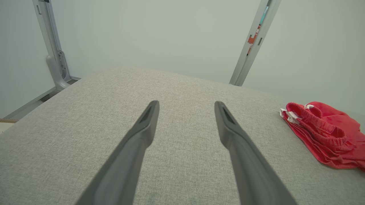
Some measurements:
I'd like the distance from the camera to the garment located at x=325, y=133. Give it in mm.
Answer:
Its depth is about 232 mm.
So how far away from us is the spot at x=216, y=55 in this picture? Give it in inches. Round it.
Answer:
That's 27 in.
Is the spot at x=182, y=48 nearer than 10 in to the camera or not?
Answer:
no
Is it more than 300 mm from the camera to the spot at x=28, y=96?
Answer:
yes
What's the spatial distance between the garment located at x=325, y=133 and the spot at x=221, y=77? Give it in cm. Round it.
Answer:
Around 55 cm.
